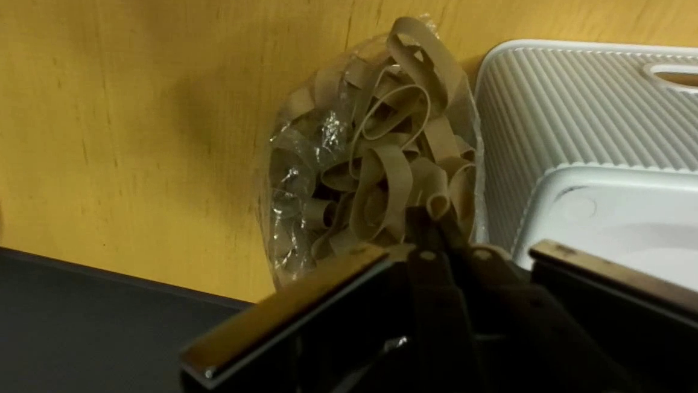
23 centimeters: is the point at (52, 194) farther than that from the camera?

Yep.

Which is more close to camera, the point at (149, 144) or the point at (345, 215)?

The point at (345, 215).

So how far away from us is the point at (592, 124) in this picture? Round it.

21 centimeters.

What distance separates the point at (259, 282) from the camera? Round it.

51 centimeters.

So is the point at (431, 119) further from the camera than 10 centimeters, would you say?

Yep.

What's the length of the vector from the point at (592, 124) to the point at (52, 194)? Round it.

51 centimeters.

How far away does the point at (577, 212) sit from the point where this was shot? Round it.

20 centimeters.

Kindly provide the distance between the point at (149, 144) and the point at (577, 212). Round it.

37 centimeters.

